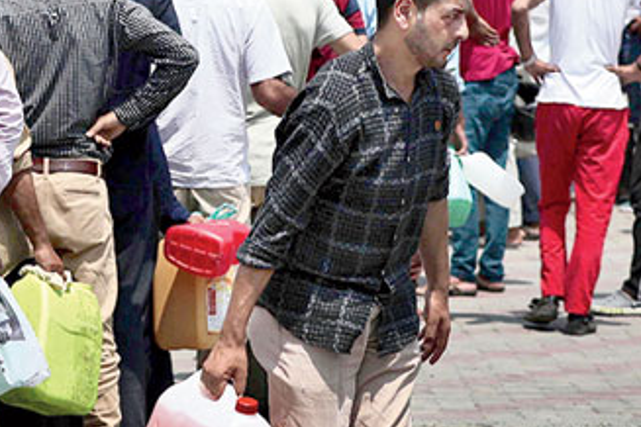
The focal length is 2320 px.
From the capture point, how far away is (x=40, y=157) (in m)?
7.50

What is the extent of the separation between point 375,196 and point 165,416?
0.73 metres

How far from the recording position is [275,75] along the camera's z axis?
8.18 m

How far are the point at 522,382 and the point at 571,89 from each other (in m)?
1.68

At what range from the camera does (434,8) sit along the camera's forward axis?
560cm

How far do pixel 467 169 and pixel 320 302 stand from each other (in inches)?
210

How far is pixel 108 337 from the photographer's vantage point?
775cm

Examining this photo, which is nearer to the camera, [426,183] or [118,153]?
[426,183]

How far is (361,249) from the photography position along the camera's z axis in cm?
562

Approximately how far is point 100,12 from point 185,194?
1.02 metres

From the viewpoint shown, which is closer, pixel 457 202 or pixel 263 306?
pixel 263 306

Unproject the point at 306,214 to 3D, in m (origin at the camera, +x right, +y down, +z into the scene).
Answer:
(-0.03, 0.00, 5.56)

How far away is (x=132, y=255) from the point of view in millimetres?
7865

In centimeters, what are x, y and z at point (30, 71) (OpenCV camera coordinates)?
(-93, -46, 748)

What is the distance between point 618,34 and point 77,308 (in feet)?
14.8

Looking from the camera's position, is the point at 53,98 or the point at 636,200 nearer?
the point at 53,98

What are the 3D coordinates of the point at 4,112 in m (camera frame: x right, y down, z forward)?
(-0.95, -0.30, 6.97)

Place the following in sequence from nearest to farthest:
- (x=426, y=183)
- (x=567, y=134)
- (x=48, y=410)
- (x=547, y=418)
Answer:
(x=426, y=183), (x=48, y=410), (x=547, y=418), (x=567, y=134)

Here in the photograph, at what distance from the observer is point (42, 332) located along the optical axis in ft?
23.3

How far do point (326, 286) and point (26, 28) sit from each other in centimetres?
223

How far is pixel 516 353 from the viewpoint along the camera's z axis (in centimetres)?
1065

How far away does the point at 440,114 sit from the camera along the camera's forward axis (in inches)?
226

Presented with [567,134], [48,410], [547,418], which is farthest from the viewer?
[567,134]
